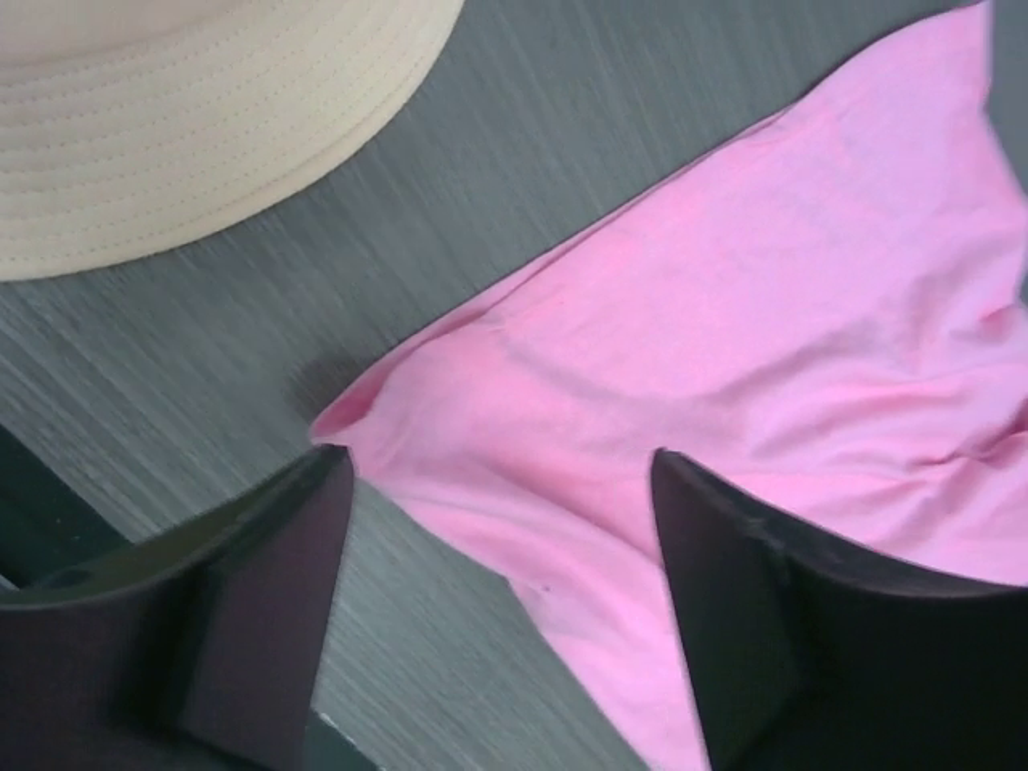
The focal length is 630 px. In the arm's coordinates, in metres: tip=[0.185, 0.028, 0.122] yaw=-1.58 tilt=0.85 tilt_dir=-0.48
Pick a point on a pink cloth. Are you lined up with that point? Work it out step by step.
Pink cloth: at (797, 317)
Where the gripper would land, going straight down: (371, 398)
Error right in the image ~ 0.245 m
Error up in the image ~ 0.029 m
Image right, in the arm's axes = (cos(yaw), sin(yaw)) = (cos(-1.58), sin(-1.58)) = (-0.009, -1.000)
Image up, in the arm's axes = (-sin(yaw), cos(yaw)) = (1.000, -0.009)
Move = error right * image right + error up * image up = 0.245 * (-0.009, -1.000) + 0.029 * (1.000, -0.009) = (0.027, -0.245) m
Target = tip + move = (0.185, 0.028) + (0.027, -0.245) = (0.212, -0.217) m
Distance to move = sqrt(0.027**2 + (-0.245)**2) = 0.246 m
Lined up (within 0.02 m)? 0.246 >= 0.02, so no
